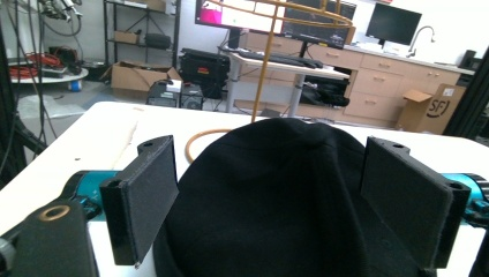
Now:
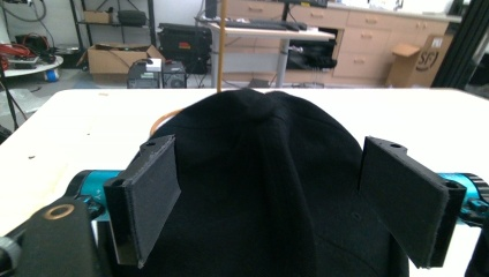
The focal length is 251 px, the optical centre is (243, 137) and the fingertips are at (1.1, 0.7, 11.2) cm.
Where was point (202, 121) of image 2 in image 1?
[251, 142]
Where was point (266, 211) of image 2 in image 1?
[316, 227]
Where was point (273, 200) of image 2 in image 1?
[325, 216]
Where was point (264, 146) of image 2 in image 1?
[317, 169]
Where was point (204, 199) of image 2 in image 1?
[253, 212]
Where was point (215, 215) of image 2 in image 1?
[264, 227]
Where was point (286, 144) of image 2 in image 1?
[338, 169]
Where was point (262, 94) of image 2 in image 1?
[307, 124]
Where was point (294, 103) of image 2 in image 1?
[339, 135]
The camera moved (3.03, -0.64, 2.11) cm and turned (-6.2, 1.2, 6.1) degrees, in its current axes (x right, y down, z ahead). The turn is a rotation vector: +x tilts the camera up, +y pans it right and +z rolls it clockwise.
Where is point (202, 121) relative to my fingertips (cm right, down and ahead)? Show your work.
Match in image 1: (251, 142)
Lens distortion: small
Corrected for the turn = (251, 142) rotated by (6.2, -1.2, -6.1) degrees = (245, 114)
Shift in x = 245 - 202 = 43 px
Pixels from centre = 245 - 243 = 2 px
Depth = (focal length * move right - pixels from centre * move ahead) / shift = (251 * 3.03 - 2 * 2.11) / 43 = (760.53 - 4.22) / 43 = 756.31 / 43 = 17.6 cm
Right of the camera = (x - centre x) * depth / focal length = (202 - 243) * 17.6 / 251 = -2.9 cm
Down from the camera = (y - centre y) * depth / focal length = (121 - 137) * 17.6 / 251 = -1.1 cm
Offset = (right, down, depth) - fingertips = (-2.9, -1.1, 17.6) - (1.1, 0.7, 11.2) = (-4.0, -1.8, 6.4) cm
Would closing now pinch that exact spot? no
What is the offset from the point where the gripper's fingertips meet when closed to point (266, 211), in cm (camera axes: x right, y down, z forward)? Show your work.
Match in image 1: (316, 227)
Lens distortion: small
Corrected for the turn = (316, 227) rotated by (6.2, -1.2, -6.1) degrees = (316, 189)
Shift in x = 316 - 266 = 50 px
Pixels from centre = 316 - 243 = 73 px
Depth = (focal length * move right - pixels from centre * move ahead) / shift = (251 * 3.03 - 73 * 2.11) / 50 = (760.53 - 154.03) / 50 = 606.5 / 50 = 12.1 cm
Right of the camera = (x - centre x) * depth / focal length = (266 - 243) * 12.1 / 251 = 1.1 cm
Down from the camera = (y - centre y) * depth / focal length = (211 - 137) * 12.1 / 251 = 3.6 cm
Offset = (right, down, depth) - fingertips = (1.1, 3.6, 12.1) - (1.1, 0.7, 11.2) = (0.0, 2.9, 0.9) cm
Would closing now pinch that exact spot? no
